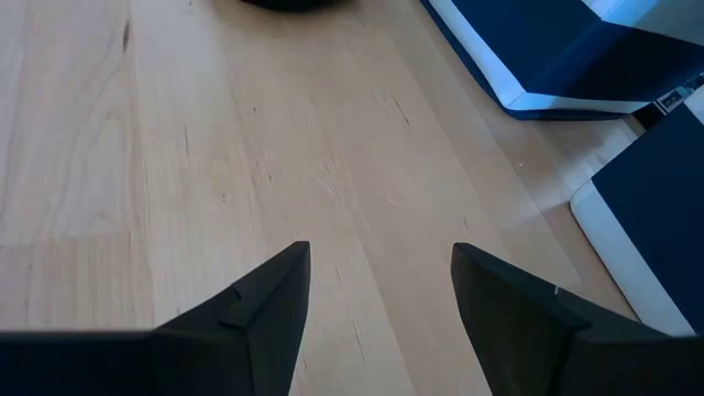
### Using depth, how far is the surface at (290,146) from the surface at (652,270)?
About 22.5 cm apart.

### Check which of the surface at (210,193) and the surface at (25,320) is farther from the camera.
It's the surface at (210,193).

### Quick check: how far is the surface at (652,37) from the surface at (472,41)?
I'd say 12.5 cm.

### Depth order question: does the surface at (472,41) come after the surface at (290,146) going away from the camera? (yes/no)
Yes

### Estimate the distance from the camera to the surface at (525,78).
Approximately 27.5 cm.

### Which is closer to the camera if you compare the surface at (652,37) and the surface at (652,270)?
The surface at (652,270), by the look of it.

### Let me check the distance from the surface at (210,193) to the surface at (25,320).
I get 8.0 cm.

